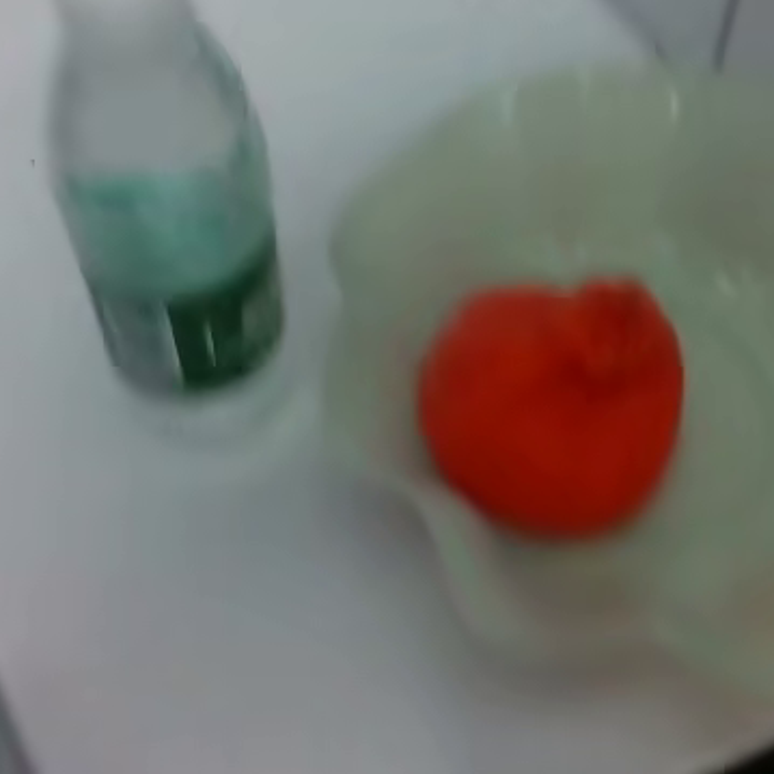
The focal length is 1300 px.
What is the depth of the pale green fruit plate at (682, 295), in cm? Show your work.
True span ≈ 19.9 cm
Edge pixels: (628, 643), (716, 79)
Span in the image = √((716 − 628)² + (643 − 79)²) = 571 px
Distance from the camera = focal length × true span / span in the image = 1300 × 19.9 / 571 = 45.3 cm
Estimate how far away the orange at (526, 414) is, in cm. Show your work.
True span ≈ 8.2 cm
Edge pixels: (418, 422), (680, 403)
Span in the image = √((680 − 418)² + (422 − 403)²) = 263 px
Distance from the camera = focal length × true span / span in the image = 1300 × 8.2 / 263 = 40.5 cm
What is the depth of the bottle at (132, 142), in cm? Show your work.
True span ≈ 5.7 cm
Edge pixels: (51, 155), (260, 124)
Span in the image = √((260 − 51)² + (155 − 124)²) = 211 px
Distance from the camera = focal length × true span / span in the image = 1300 × 5.7 / 211 = 35.1 cm
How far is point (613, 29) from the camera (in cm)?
56.5
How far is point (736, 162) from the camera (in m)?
0.47
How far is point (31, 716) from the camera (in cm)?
38.5
